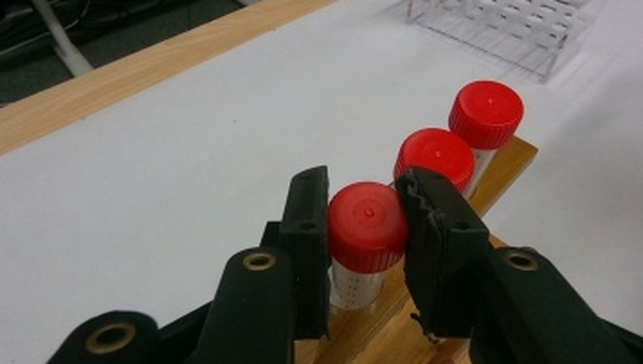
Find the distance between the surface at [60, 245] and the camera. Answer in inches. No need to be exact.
10 inches or so.
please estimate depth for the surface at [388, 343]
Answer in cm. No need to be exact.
It's about 19 centimeters away.
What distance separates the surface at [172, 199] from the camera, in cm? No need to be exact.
Around 27 centimeters.
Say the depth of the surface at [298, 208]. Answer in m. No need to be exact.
I'd say 0.08 meters.
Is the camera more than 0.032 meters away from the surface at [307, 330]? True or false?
True.
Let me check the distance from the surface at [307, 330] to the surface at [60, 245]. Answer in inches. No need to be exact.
roughly 9 inches
